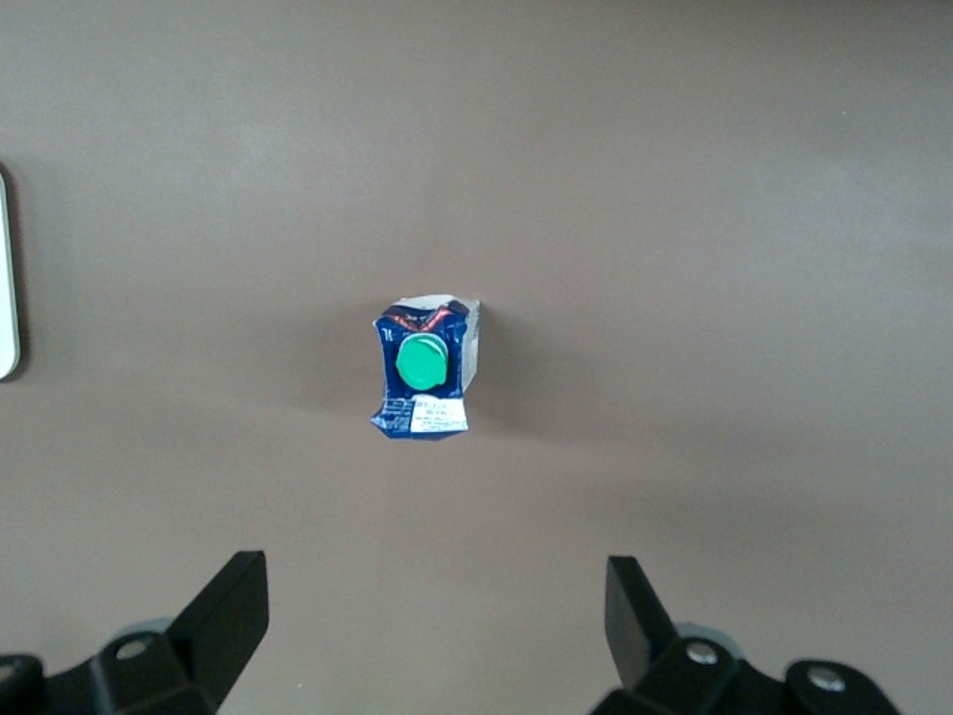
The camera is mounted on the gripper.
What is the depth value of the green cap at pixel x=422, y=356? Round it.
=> 34 centimeters
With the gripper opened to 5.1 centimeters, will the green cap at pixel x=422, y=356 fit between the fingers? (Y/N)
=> Y
